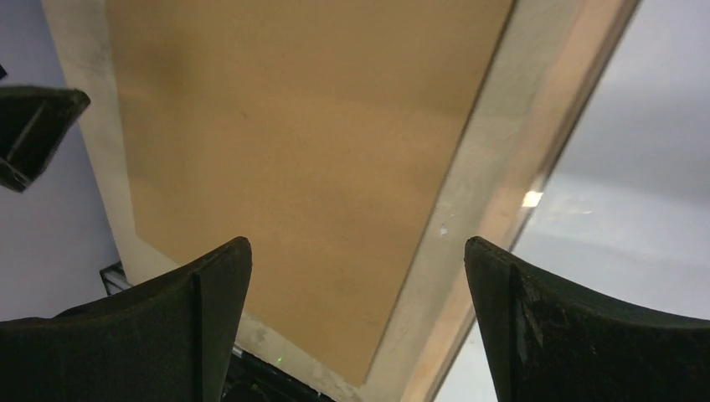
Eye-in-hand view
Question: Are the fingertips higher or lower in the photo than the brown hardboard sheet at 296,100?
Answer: The fingertips are lower in the photo.

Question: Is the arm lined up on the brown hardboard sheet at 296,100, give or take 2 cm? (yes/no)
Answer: no

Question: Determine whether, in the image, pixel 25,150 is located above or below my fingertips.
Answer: In the image, pixel 25,150 is above the fingertips.

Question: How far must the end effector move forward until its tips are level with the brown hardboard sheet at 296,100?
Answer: About 12.3 cm along the axis.

